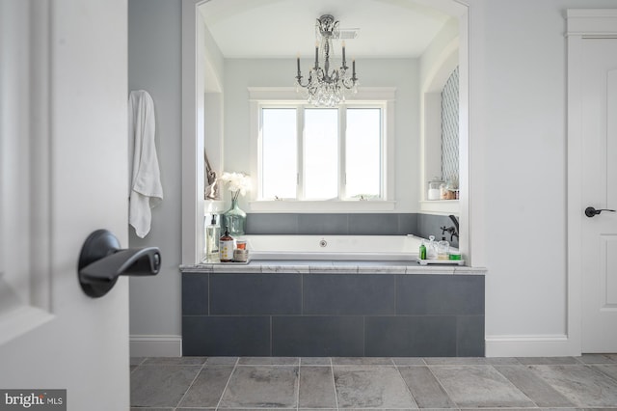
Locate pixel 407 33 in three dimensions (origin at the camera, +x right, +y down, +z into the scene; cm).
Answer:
(95, -166, 355)

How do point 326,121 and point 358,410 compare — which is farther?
point 326,121

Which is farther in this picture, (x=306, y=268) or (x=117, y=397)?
(x=306, y=268)

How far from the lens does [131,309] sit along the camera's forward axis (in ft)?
8.03

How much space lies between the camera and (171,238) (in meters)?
2.45

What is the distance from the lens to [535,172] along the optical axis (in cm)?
246

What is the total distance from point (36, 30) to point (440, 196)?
365cm

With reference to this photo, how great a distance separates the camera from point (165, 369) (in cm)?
223

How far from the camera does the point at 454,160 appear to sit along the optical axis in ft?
11.6

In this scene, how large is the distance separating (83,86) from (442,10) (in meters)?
2.76

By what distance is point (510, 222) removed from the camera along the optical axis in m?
2.46

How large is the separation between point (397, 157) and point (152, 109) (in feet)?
8.89

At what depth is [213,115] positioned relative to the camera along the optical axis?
13.0 ft

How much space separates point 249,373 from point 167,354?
2.03ft

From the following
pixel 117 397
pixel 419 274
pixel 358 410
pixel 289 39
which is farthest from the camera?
pixel 289 39

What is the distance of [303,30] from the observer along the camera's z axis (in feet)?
11.4

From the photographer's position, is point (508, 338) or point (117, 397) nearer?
point (117, 397)

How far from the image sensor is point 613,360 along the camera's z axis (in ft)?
7.88

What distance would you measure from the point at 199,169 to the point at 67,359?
225 cm

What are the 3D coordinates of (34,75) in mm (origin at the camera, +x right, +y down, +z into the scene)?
(-210, -99, 282)

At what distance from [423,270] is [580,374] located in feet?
3.51

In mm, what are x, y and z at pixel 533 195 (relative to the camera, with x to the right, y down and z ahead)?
(1504, -68, 2459)

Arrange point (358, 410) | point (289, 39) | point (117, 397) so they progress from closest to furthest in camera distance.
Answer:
point (117, 397) < point (358, 410) < point (289, 39)
